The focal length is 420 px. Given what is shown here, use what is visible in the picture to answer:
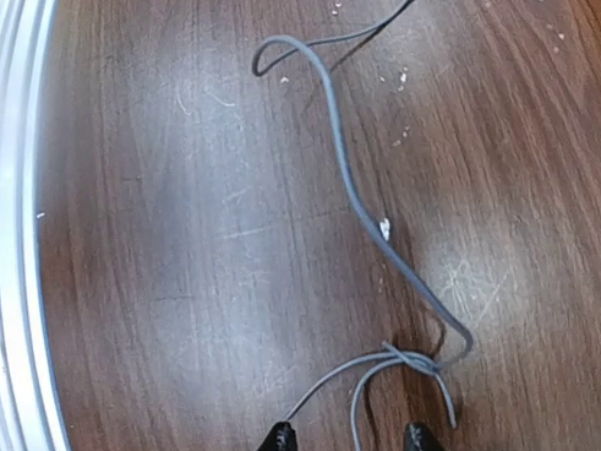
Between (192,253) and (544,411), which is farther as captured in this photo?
(192,253)

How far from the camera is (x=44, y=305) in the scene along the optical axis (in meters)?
0.192

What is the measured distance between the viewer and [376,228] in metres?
0.149

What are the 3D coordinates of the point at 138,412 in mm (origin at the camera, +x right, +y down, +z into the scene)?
(-75, 84, 168)

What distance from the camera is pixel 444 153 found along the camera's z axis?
14.6 centimetres

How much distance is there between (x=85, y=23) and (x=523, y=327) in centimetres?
28.2

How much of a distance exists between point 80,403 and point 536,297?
8.37 inches

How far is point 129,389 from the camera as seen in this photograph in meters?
0.170

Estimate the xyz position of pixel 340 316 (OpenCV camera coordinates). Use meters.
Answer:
(0.014, 0.033, 0.149)

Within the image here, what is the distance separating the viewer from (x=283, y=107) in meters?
0.167

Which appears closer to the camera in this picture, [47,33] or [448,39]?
[448,39]

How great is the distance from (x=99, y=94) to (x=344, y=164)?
0.141 m

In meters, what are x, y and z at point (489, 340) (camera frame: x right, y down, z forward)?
(0.066, 0.041, 0.132)

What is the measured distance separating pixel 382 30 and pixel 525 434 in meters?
0.171

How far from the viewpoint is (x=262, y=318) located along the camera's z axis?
0.157 meters

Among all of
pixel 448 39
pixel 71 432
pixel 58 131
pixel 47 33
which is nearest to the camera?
pixel 448 39

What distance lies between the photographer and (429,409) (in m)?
0.135

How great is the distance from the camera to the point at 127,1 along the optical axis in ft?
0.677

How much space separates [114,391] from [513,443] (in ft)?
0.565

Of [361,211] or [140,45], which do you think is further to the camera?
[140,45]

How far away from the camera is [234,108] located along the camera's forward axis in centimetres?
17.3

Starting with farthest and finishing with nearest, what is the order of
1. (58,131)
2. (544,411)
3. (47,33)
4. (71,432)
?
1. (47,33)
2. (58,131)
3. (71,432)
4. (544,411)

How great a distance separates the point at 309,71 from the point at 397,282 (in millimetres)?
93
